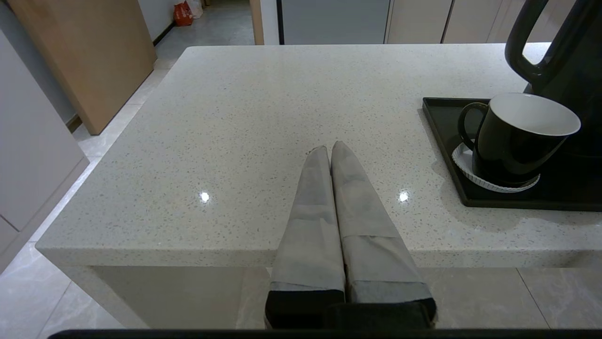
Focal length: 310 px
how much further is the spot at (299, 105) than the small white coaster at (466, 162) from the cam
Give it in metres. 0.144 m
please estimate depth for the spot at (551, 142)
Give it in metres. 0.313 m
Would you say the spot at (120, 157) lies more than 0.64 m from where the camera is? nope
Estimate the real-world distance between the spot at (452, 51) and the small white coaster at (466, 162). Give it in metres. 0.432 m
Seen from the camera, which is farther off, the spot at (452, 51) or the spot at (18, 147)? the spot at (18, 147)
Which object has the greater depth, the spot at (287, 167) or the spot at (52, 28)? the spot at (52, 28)
